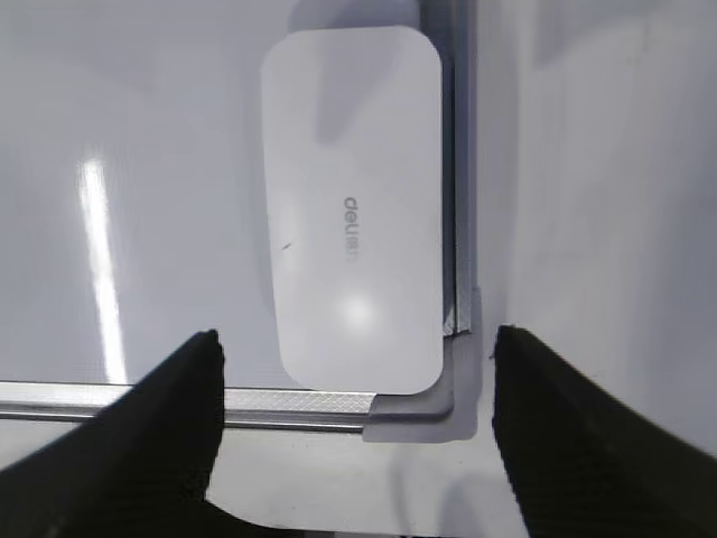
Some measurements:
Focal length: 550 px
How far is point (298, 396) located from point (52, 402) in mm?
118
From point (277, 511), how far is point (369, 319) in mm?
134
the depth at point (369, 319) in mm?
197
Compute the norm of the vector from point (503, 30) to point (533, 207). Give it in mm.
69
